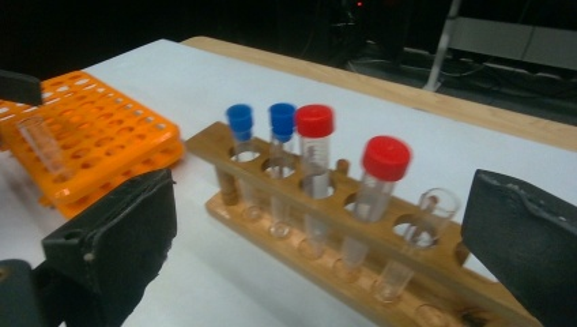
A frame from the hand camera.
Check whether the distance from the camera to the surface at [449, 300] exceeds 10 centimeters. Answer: yes
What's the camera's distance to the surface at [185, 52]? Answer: 58.1 centimeters
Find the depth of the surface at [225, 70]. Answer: 51.0 centimeters
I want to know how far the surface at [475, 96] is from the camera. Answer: 162.3 centimeters
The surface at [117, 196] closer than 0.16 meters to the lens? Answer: yes
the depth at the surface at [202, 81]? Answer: 48.4 centimeters
